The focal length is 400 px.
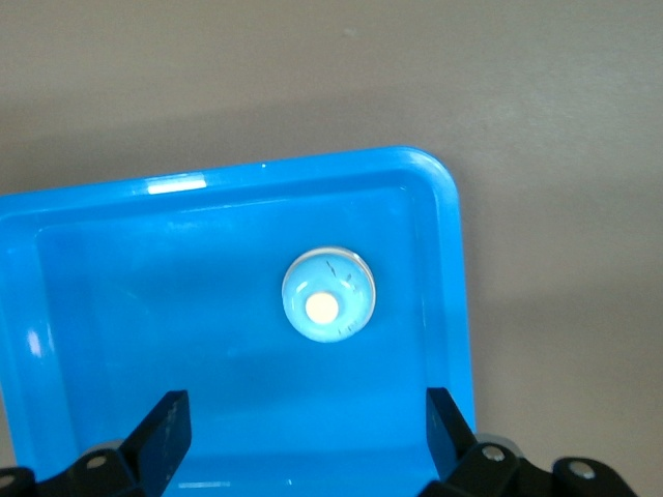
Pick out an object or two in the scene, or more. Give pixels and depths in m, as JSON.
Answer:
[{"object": "tray floor", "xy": [124, 310], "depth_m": 0.300}]

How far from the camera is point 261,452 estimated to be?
1.008 ft

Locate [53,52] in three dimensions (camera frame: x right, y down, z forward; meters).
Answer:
(-0.200, -0.141, 0.283)

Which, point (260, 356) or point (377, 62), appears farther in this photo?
point (260, 356)

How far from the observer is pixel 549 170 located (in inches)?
10.43

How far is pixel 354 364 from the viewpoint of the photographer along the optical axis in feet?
0.96

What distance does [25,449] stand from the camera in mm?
291

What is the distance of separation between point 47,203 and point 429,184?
0.25m

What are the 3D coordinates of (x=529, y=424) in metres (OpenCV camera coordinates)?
(0.142, 0.126, 0.288)

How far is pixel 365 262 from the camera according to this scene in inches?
10.88

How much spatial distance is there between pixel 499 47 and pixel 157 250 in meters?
0.27

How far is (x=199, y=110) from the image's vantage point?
0.917 ft

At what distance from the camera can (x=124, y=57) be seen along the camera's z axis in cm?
28.0

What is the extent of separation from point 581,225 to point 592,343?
0.08 meters

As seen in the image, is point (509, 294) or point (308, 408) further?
point (308, 408)

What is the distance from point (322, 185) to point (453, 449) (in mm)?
181

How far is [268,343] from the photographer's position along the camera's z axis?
295 millimetres
